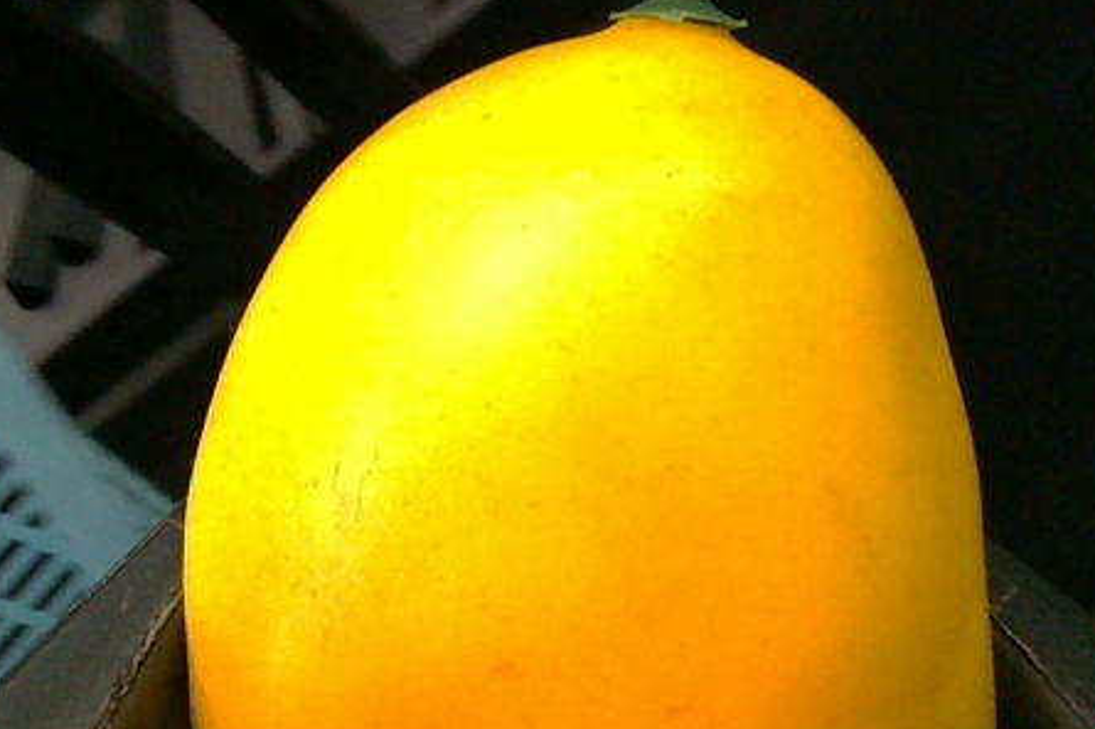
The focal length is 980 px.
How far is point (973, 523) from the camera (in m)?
0.068
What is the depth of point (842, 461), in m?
0.062
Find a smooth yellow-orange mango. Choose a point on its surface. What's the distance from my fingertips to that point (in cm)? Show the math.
Where the fingertips would meet: pixel (560, 495), depth ≈ 10.0 cm
Smooth yellow-orange mango: pixel (594, 488), depth ≈ 6.1 cm
Forward = object depth - fingertip depth = 6.1 - 10.0 = -3.9 cm
Right of the fingertips ≈ -0.1 cm
Down from the fingertips ≈ -0.9 cm
Straight-line distance = √(forward² + right² + down²) = √((-3.9)² + (-0.1)² + (-0.9)²) = 4.0 cm
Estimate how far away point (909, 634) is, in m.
0.061
